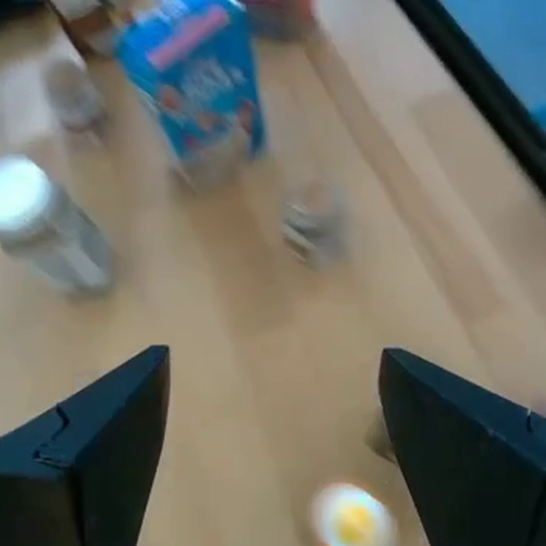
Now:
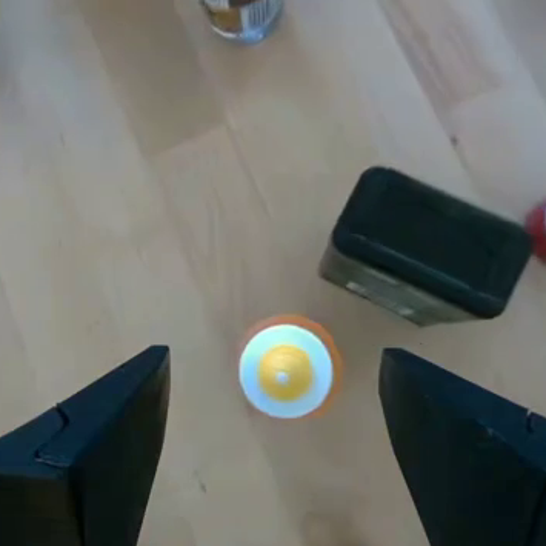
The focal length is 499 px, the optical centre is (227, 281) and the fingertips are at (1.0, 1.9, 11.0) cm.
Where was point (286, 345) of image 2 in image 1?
[355, 503]
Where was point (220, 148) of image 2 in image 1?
[292, 340]
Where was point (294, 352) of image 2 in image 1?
[361, 510]
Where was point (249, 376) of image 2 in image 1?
[328, 528]
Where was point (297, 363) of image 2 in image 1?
[364, 518]
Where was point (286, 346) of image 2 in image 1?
[355, 506]
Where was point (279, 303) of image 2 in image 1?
[337, 469]
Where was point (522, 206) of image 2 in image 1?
[531, 399]
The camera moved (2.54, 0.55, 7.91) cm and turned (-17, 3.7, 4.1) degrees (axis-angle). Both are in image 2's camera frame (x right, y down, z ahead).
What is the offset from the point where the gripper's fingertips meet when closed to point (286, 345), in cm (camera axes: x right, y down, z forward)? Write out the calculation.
Same point in image 1: (355, 503)
Lens distortion: small
With the camera's turn undone = (355, 503) rotated by (17, -3.7, -4.1) degrees = (322, 333)
Parallax in x = 322 - 286 = 36 px
Pixels from centre = 322 - 227 = 95 px
Depth = (focal length × move right - pixels from centre × move ahead) / parallax = (499 × 2.54 - 95 × 7.91) / 36 = (1267.46 - 751.45) / 36 = 516.01 / 36 = 14.3 cm
Right of the camera = (x - centre x) × depth / focal length = (286 - 227) × 14.3 / 499 = 1.7 cm
Down from the camera = (y - centre y) × depth / focal length = (345 - 281) × 14.3 / 499 = 1.8 cm
From the fingertips = (right, down, depth) - fingertips = (1.7, 1.8, 14.3) - (1.0, 1.9, 11.0) = (0.7, -0.1, 3.3) cm
Between the fingers? no
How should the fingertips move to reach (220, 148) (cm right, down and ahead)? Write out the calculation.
Same point in image 1: (292, 340)
Lens distortion: small
With the camera's turn undone = (292, 340) rotated by (17, -3.7, -4.1) degrees = (258, 187)
Parallax in y = 187 - 148 = 39 px
Pixels from centre = 187 - 281 = -94 px
Depth = (focal length × move down - pixels from centre × move ahead) / parallax = (499 × 0.55 - (-94) × 7.91) / 39 = (274.45 - (-743.54)) / 39 = 1017.99 / 39 = 26.1 cm
Right of the camera = (x - centre x) × depth / focal length = (220 - 227) × 26.1 / 499 = -0.4 cm
Down from the camera = (y - centre y) × depth / focal length = (148 - 281) × 26.1 / 499 = -7.0 cm
From the fingertips = (right, down, depth) - fingertips = (-0.4, -7.0, 26.1) - (1.0, 1.9, 11.0) = (-1.4, -8.9, 15.1) cm
Between the fingers? no
